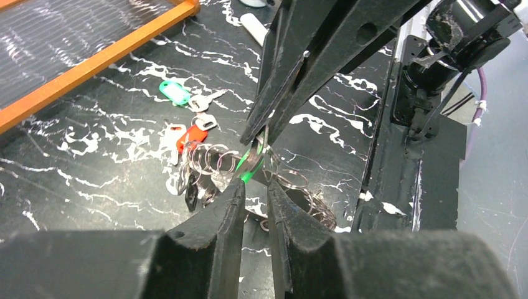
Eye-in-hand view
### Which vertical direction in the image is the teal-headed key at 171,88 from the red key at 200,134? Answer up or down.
Up

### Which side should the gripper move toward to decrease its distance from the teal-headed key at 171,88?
Left

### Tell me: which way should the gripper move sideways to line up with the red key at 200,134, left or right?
Left

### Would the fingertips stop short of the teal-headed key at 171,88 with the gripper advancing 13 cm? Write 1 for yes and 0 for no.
1

